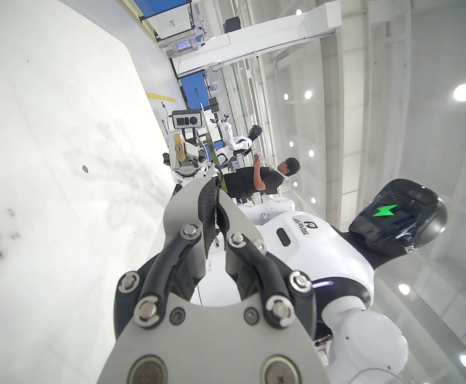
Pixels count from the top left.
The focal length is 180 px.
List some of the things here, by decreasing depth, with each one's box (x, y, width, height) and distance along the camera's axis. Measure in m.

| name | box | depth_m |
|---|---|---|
| blue panel | [180, 71, 29, 38] | 4.842 |
| black monitor | [208, 97, 12, 16] | 4.779 |
| black monitor | [224, 16, 17, 17] | 3.941 |
| white humanoid robot | [98, 179, 349, 205] | 0.065 |

